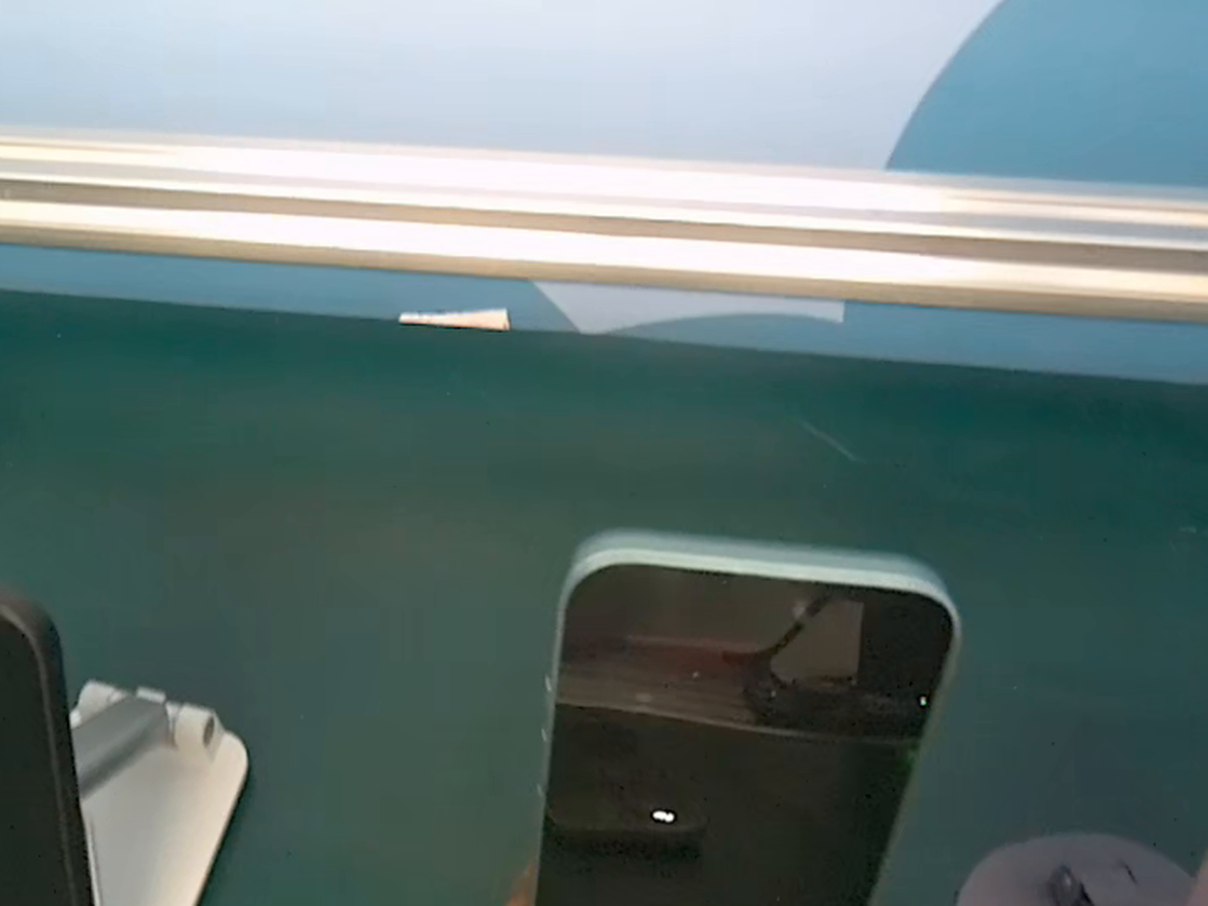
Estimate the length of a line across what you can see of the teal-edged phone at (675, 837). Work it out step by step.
Real span ≈ 6.9 cm
Endpoints: (541, 813), (882, 874)
Apparent span = sqrt((882 - 541)^2 + (874 - 813)^2) = 346 px
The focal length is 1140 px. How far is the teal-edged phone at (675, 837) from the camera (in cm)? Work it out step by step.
Distance = focal length * real span / apparent span = 1140 * 6.9 / 346 = 22.7 cm
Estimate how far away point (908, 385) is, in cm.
46.0
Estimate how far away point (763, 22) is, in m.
0.391
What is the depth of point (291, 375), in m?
0.479
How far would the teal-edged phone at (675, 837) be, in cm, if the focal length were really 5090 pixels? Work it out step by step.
Distance = focal length * real span / apparent span = 5090 * 6.9 / 346 = 101.5 cm
